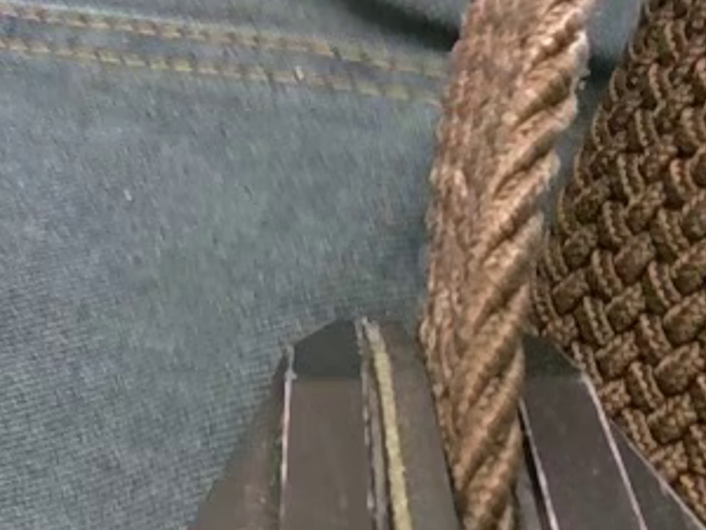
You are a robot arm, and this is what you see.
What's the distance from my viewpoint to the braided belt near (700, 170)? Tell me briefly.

Close to 94 millimetres.

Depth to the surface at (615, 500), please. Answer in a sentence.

That's 65 millimetres.

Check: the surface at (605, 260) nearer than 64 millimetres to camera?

No.

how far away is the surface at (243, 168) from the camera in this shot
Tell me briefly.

Somewhere near 146 millimetres.

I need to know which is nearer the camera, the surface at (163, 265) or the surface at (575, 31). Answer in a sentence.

It's the surface at (575, 31).

